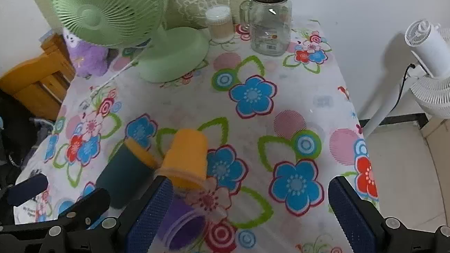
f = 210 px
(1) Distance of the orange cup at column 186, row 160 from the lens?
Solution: 262 millimeters
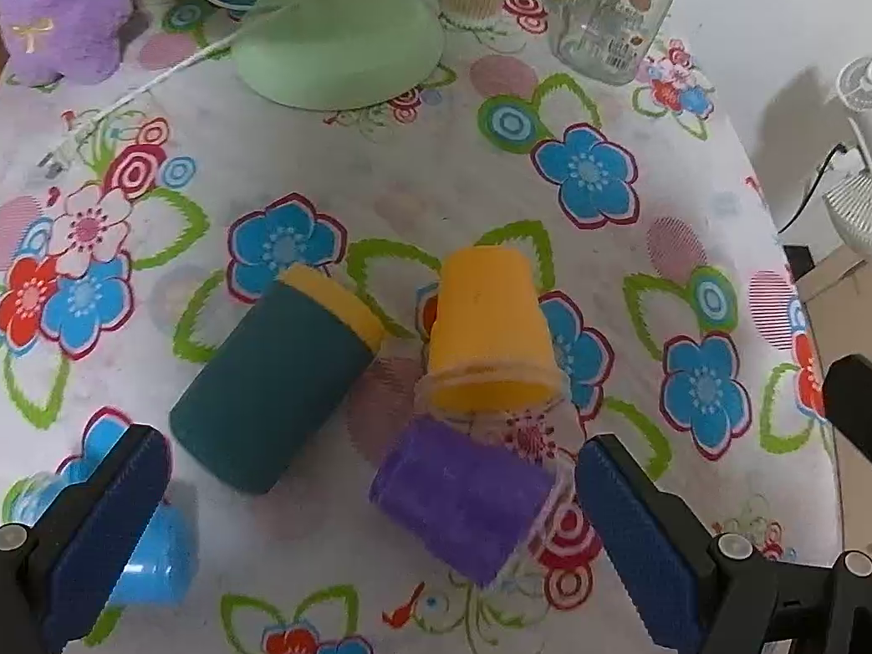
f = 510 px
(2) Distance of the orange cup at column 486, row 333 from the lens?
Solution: 232 millimeters
